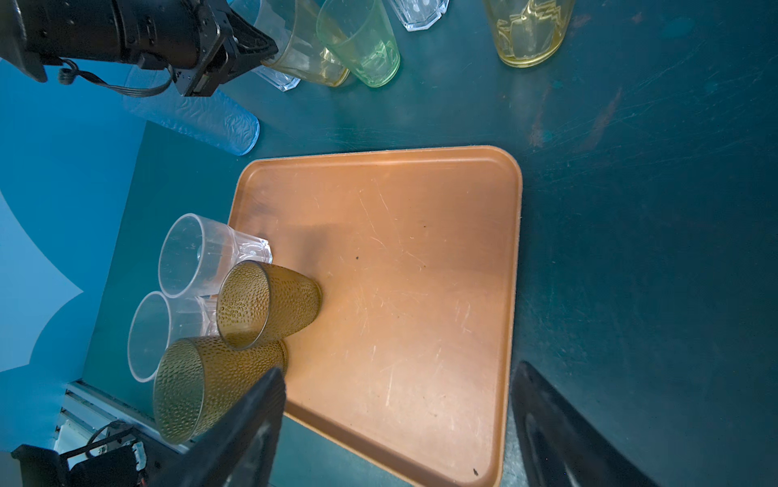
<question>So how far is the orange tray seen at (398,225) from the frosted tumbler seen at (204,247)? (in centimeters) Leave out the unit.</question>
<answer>19.8</answer>
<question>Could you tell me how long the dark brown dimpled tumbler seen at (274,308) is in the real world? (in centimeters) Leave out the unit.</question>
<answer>9.3</answer>
